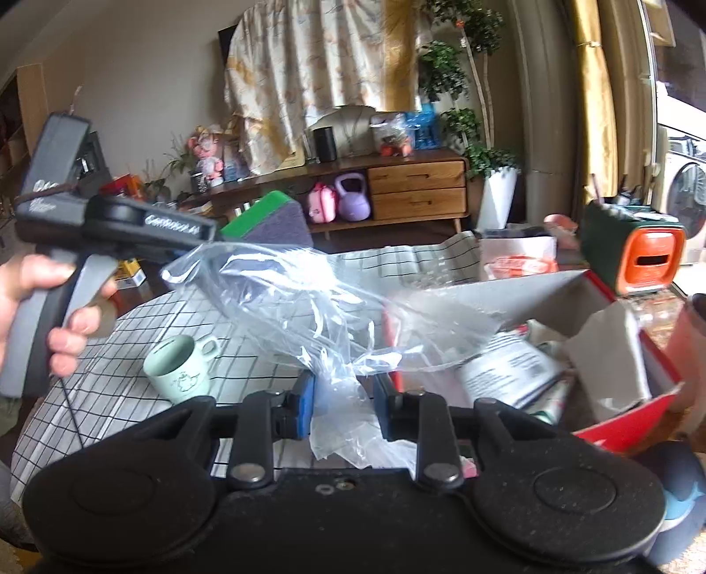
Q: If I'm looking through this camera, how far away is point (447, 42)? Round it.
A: 1.25 m
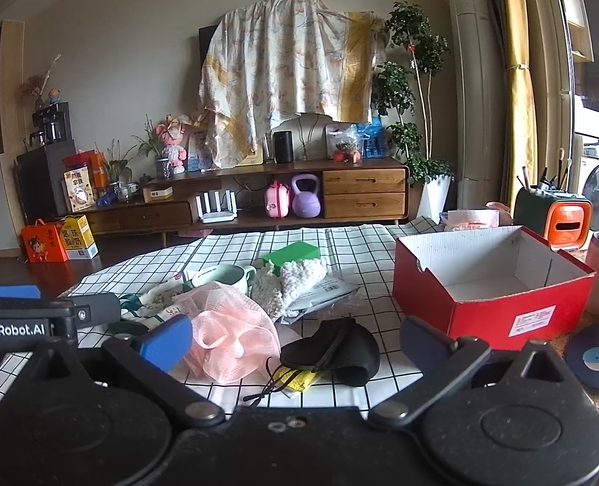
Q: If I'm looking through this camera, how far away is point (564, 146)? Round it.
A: 1.23 m
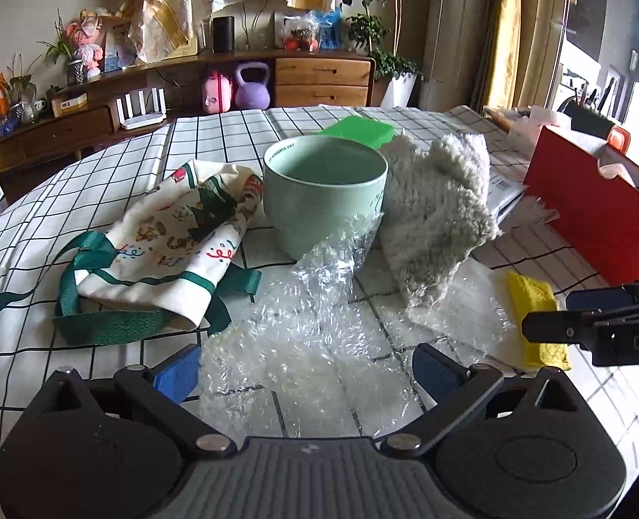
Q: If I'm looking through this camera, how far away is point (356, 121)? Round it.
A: 0.40 m
